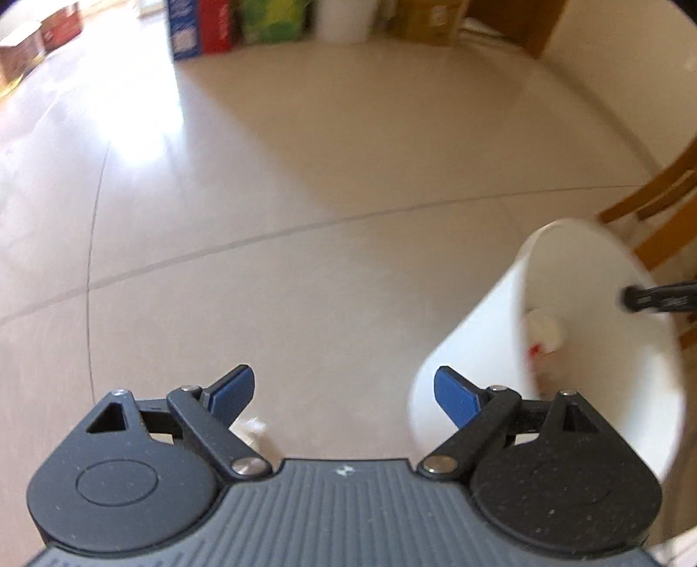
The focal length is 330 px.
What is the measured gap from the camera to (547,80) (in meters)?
1.35

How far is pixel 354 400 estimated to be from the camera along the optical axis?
0.39m

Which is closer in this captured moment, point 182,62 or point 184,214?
point 184,214

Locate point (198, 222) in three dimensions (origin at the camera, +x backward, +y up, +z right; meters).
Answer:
(-0.469, 0.120, -0.235)

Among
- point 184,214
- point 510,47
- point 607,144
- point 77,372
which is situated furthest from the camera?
point 510,47

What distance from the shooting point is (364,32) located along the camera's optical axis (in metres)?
0.93

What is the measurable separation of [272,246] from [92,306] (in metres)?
0.30

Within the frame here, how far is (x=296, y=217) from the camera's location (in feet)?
1.66

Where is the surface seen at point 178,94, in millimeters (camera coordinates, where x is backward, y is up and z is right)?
(-642, 528, -440)

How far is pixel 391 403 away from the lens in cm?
39.6

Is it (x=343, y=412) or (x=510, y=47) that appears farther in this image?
(x=510, y=47)

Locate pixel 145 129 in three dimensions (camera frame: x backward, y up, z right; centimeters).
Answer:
(-56.0, 38.0, -45.7)

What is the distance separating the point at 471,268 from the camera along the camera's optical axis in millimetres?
518

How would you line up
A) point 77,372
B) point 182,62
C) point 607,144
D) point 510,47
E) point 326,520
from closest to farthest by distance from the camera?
point 326,520 → point 77,372 → point 182,62 → point 607,144 → point 510,47

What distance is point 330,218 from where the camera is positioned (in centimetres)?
51.5

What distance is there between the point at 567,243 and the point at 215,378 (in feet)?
1.35

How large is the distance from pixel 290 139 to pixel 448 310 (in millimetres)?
450

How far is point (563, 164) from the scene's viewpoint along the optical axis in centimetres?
80.2

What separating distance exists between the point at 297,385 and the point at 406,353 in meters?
0.15

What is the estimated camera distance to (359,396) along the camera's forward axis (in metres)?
0.39

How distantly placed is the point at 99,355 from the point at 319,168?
483 mm

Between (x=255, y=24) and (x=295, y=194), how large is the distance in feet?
2.64

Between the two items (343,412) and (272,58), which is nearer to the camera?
(343,412)
